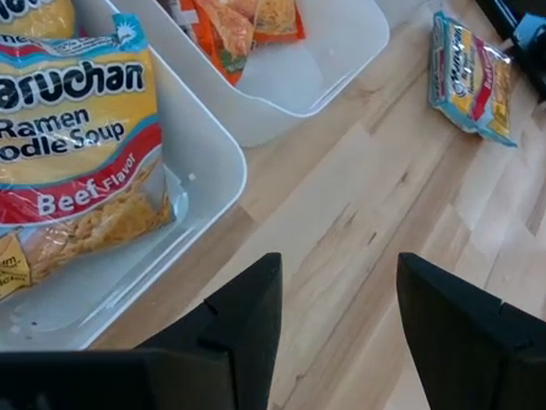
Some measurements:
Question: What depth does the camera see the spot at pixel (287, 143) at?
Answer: 13.1 in

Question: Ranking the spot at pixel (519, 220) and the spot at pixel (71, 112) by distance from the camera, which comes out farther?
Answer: The spot at pixel (519, 220)

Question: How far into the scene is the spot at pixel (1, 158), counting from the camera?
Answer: 6.3 in

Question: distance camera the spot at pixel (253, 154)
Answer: 12.4 in

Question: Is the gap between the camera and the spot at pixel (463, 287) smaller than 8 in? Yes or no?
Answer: Yes

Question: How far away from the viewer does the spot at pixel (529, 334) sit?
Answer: 2.4 in

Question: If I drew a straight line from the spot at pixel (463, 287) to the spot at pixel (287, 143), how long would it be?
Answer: 10.4 in

